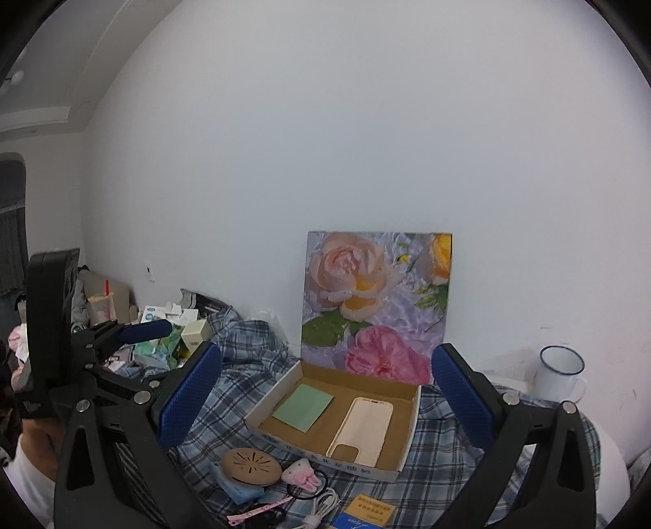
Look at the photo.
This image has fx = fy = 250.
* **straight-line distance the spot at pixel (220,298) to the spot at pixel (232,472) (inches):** 22.3
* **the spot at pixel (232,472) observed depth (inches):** 8.7
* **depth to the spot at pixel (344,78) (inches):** 16.8
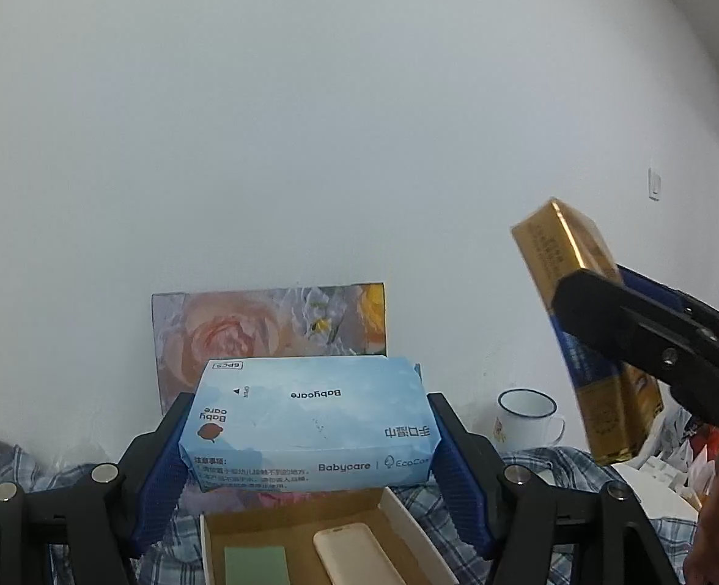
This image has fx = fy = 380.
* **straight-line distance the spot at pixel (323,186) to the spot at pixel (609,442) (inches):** 17.2
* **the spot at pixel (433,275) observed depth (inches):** 21.8
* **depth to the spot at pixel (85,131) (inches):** 13.4
